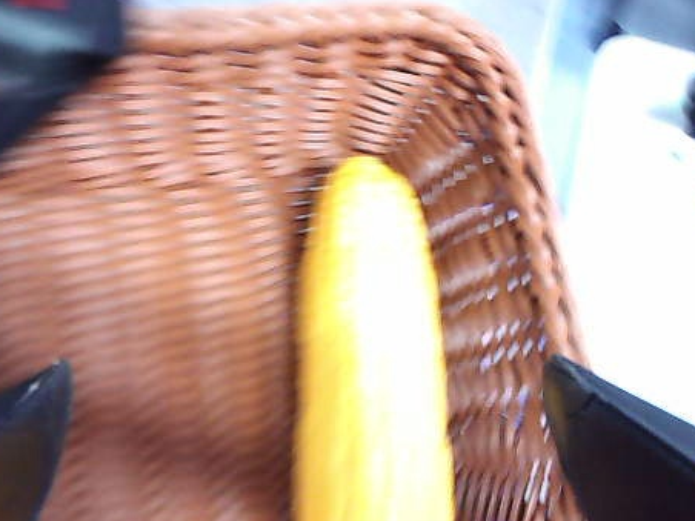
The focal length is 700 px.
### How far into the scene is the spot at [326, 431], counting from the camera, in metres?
0.252

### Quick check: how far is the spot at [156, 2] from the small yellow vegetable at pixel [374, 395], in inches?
11.7

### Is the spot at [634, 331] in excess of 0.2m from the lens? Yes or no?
Yes

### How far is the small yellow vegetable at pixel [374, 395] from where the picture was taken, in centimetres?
24.8

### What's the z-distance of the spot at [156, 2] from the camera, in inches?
16.5

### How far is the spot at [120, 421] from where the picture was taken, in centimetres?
25.1

